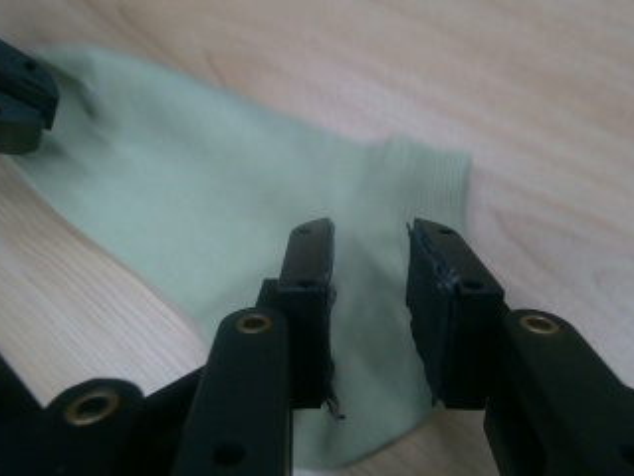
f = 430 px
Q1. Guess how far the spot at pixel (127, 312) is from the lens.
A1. roughly 5.3 inches

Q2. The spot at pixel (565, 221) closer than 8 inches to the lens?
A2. yes

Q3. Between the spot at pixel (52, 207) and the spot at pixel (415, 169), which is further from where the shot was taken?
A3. the spot at pixel (52, 207)

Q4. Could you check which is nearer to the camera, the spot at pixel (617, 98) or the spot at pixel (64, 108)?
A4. the spot at pixel (617, 98)

